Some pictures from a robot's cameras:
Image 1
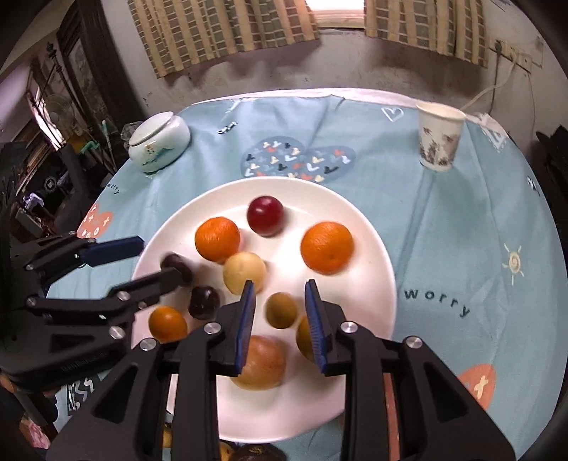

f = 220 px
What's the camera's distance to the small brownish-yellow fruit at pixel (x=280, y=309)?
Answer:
~5.9 inches
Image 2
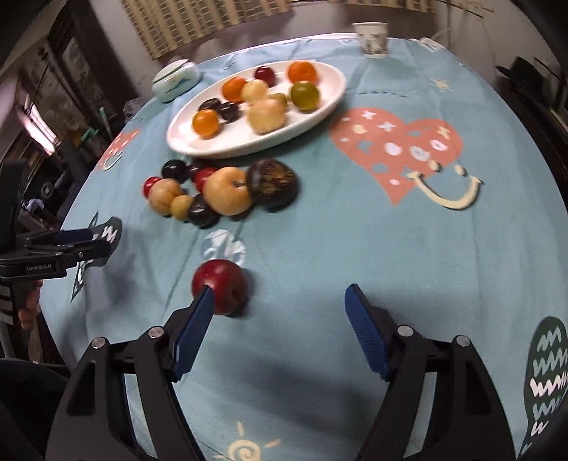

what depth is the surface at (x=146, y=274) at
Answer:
~7.4 inches
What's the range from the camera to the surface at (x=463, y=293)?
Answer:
~4.3 inches
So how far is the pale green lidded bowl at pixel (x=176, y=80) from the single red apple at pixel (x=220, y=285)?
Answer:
~20.9 inches
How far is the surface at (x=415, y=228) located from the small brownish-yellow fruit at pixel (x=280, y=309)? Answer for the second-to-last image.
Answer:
~6.3 inches
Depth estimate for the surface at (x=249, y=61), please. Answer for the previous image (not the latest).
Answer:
~30.4 inches
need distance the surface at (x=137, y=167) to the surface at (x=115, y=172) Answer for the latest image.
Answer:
~3.2 inches
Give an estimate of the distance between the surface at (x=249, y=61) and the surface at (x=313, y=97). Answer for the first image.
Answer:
~26.1 inches
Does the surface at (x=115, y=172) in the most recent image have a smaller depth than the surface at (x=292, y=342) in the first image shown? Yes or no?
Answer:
No
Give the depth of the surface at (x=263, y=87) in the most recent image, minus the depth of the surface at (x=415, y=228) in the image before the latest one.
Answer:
2.2 inches
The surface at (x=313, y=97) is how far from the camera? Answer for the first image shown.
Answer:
~15.5 inches
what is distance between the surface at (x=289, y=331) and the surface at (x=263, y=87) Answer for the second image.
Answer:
~11.5 inches
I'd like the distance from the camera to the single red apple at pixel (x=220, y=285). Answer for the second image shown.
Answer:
~5.1 inches
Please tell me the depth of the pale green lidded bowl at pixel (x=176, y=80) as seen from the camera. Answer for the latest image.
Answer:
~15.5 inches
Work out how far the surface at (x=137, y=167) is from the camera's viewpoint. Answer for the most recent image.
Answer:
~12.0 inches
